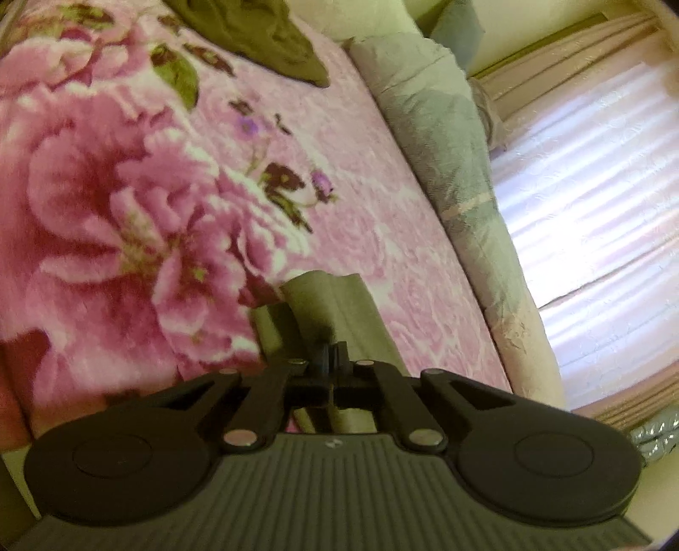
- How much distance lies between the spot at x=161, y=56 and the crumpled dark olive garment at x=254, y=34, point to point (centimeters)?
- 15.5 centimeters
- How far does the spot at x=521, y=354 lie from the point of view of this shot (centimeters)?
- 62.5 centimeters
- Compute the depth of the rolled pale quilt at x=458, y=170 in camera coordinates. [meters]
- 0.664 meters
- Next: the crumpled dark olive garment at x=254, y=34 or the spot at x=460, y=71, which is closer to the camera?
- the crumpled dark olive garment at x=254, y=34
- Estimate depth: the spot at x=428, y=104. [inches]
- 26.9 inches
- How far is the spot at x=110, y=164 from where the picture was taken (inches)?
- 4.9 inches
